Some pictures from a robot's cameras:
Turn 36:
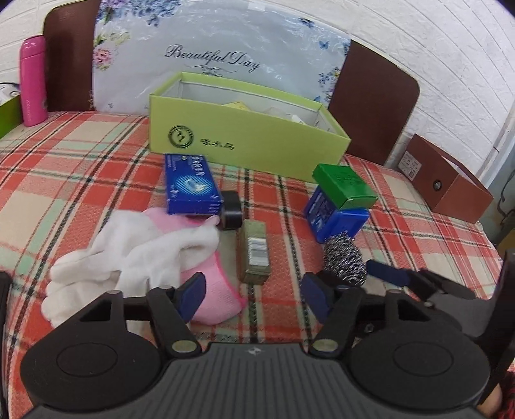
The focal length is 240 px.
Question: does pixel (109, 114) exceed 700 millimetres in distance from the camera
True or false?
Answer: false

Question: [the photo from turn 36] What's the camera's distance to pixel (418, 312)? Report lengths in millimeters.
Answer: 71 millimetres

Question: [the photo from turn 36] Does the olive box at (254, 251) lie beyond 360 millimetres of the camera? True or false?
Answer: false

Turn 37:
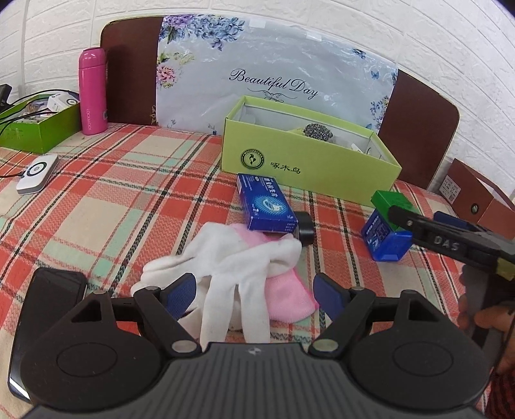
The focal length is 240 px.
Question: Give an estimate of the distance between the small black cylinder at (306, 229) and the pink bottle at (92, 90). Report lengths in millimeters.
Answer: 498 millimetres

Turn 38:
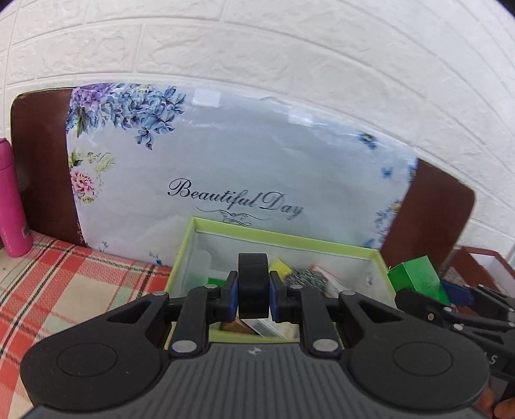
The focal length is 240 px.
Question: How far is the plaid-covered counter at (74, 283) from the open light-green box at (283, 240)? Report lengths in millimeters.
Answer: 310 millimetres

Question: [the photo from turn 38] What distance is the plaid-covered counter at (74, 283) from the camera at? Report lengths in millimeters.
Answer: 261 millimetres

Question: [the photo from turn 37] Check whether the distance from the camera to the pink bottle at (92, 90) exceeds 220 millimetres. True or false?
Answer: true

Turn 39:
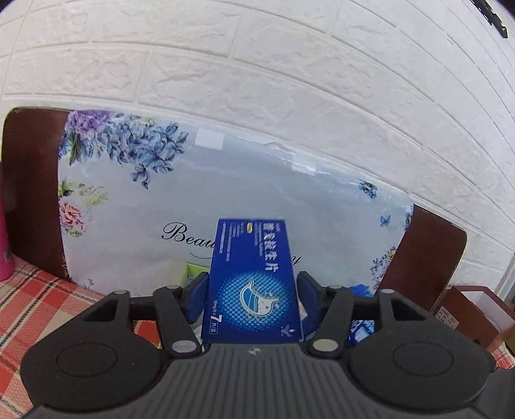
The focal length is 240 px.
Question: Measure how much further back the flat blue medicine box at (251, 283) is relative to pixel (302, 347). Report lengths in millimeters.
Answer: 66 millimetres

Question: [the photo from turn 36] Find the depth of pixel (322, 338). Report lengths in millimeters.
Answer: 61 millimetres

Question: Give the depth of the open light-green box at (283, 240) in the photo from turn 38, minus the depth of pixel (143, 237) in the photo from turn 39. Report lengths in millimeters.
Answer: 52 millimetres

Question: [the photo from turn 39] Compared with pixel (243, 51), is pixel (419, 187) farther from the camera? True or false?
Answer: true

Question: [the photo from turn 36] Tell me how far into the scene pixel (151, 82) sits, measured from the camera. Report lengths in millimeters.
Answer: 376 millimetres

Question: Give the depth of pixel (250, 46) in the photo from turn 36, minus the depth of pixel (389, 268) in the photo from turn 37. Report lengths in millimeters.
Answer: 62 millimetres

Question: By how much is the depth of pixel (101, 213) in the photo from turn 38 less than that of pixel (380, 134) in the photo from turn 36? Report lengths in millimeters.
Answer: 178 millimetres

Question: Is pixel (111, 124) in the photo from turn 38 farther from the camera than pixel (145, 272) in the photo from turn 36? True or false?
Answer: true

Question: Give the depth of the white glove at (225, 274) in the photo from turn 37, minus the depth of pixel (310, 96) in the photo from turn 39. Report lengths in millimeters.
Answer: -53 millimetres

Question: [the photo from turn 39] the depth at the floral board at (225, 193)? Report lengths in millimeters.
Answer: 262 millimetres

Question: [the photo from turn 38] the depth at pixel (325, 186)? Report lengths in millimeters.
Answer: 295 millimetres

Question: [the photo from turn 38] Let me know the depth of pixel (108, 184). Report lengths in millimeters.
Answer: 277 millimetres

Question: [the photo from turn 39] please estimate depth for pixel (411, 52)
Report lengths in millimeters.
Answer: 229 millimetres

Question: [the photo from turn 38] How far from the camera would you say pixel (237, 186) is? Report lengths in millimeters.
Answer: 291 millimetres

